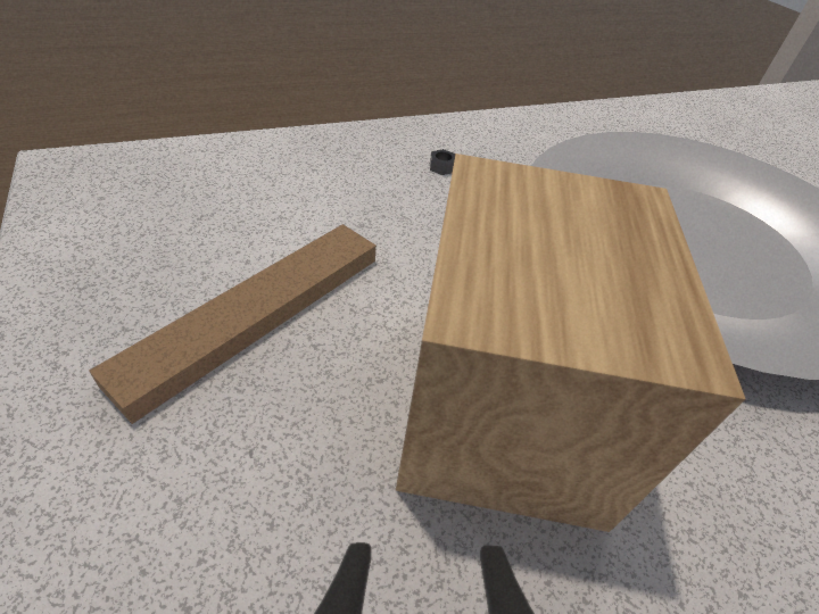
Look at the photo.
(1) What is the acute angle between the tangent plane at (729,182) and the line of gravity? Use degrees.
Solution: 68
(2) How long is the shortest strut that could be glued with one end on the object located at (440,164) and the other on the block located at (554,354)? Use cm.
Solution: 9.6
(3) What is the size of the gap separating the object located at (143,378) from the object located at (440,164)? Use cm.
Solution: 7.3
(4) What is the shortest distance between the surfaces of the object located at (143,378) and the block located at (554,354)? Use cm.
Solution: 3.3
